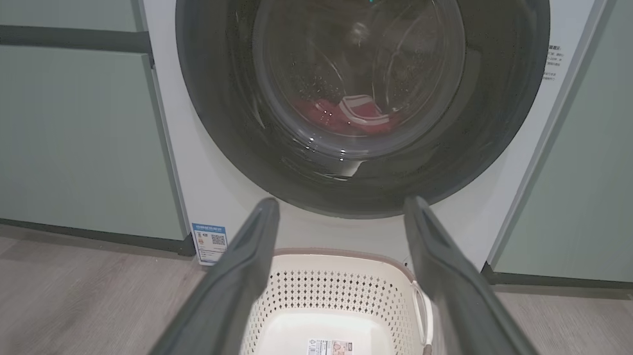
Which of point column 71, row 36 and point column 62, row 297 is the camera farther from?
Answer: point column 62, row 297
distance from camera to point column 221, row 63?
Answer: ~18.9 inches
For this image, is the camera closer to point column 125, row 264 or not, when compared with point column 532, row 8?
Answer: no
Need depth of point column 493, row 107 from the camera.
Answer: ~17.2 inches
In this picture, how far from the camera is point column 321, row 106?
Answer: ~24.4 inches
